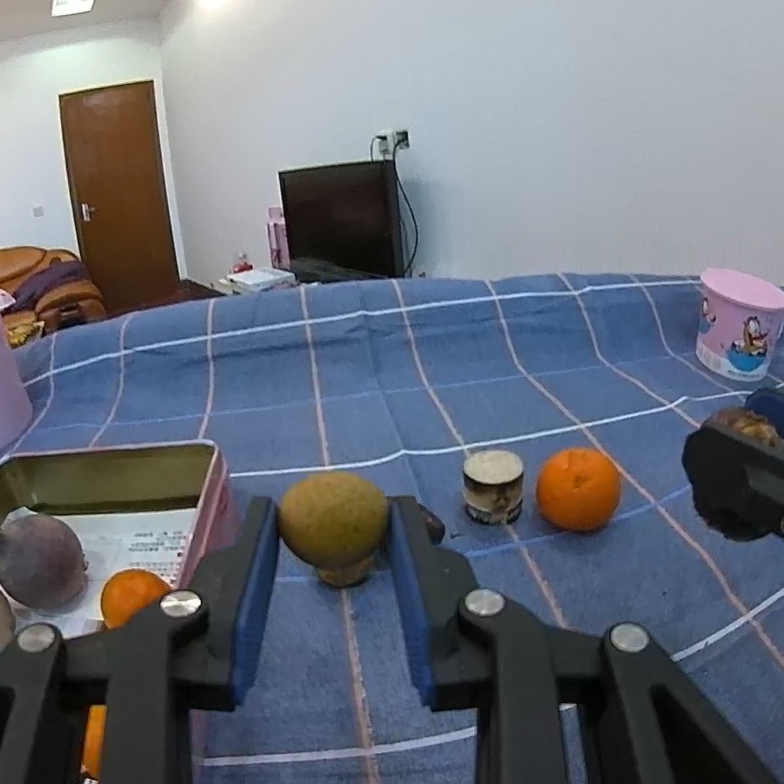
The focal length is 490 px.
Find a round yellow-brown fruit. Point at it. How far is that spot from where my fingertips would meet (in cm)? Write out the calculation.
Where the fingertips would meet: at (331, 515), depth: about 13.1 cm
Round yellow-brown fruit: at (330, 513), depth: about 10.9 cm
Ahead = object depth - fingertip depth = 10.9 - 13.1 = -2.2 cm
Right of the fingertips: about 0.0 cm
Down from the fingertips: about -0.6 cm
Distance = sqrt(ahead^2 + right^2 + down^2) = sqrt((-2.2)^2 + 0.0^2 + (-0.6)^2) = 2.3 cm
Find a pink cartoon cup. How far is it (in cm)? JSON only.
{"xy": [740, 320], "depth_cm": 31.4}
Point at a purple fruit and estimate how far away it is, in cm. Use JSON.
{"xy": [39, 560], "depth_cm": 18.1}
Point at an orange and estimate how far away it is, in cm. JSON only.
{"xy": [577, 485], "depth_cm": 20.8}
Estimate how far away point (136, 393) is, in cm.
40.7
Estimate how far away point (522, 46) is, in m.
1.04
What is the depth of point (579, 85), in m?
0.96
